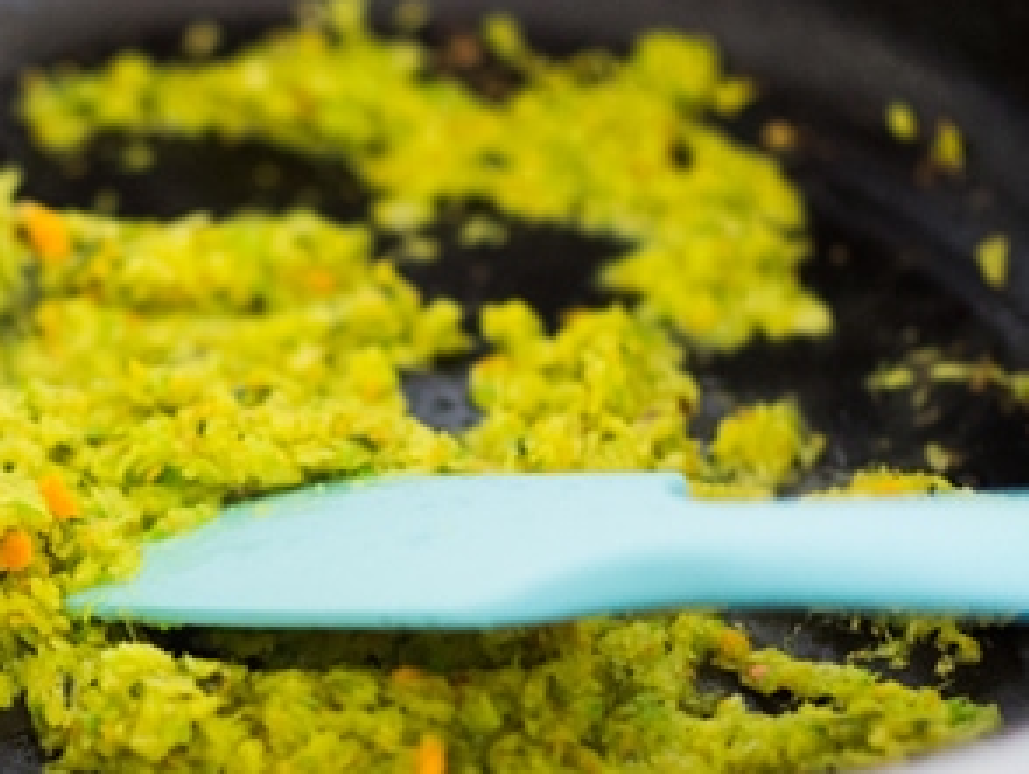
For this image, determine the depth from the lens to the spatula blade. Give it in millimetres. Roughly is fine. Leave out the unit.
484
